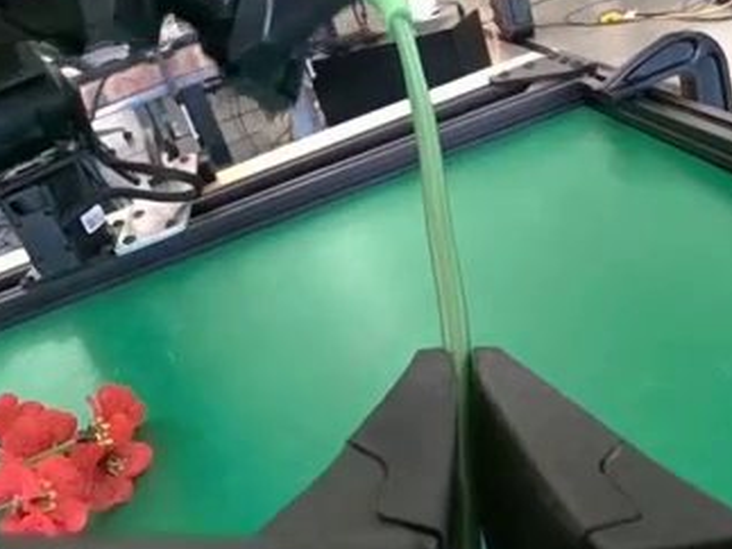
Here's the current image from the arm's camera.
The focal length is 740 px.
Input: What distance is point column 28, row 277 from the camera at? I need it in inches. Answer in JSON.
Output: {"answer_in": 19.8}
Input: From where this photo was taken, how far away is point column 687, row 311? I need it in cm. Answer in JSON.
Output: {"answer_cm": 27.5}
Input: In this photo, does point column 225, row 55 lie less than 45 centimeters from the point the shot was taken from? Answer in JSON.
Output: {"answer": true}
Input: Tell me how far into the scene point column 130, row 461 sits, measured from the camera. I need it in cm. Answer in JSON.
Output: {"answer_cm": 28.4}
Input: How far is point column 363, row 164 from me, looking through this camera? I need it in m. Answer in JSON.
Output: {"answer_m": 0.508}
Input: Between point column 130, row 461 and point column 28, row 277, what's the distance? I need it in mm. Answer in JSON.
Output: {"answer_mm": 270}
